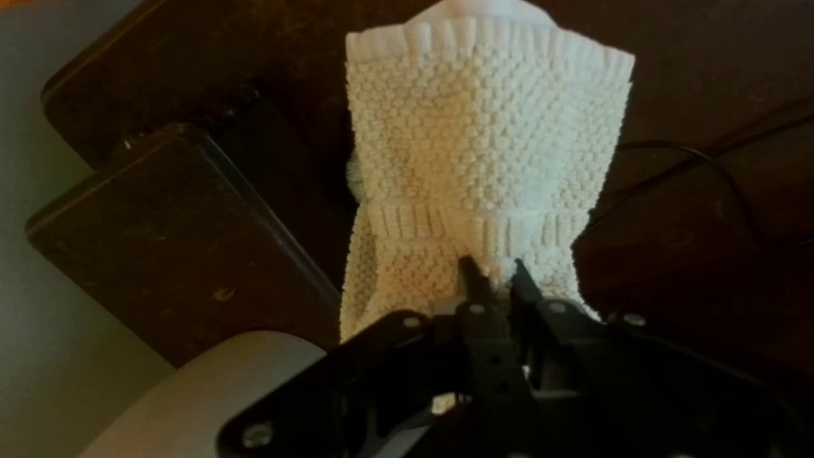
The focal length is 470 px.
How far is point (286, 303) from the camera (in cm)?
41.9
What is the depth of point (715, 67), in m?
0.362
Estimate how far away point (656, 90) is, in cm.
37.8
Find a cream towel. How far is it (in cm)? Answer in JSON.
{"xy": [487, 93], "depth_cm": 15.2}
